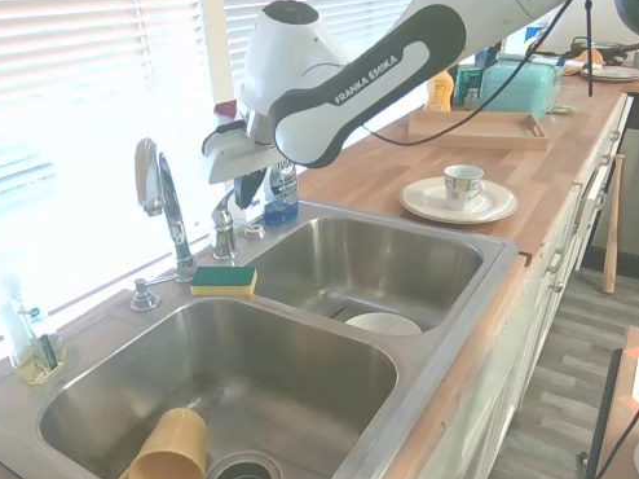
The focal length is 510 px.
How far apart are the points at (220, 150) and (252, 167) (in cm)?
8.7
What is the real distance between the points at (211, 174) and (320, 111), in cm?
23.1
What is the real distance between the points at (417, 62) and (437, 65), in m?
0.021
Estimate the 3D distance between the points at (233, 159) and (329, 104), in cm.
22.9
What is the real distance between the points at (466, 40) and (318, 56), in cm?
20.2
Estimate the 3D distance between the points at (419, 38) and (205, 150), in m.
0.341
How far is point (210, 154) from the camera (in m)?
0.731
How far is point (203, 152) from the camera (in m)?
0.729
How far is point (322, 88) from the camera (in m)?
0.580
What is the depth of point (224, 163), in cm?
75.3
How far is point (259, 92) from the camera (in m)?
0.686
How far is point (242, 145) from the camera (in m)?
0.746
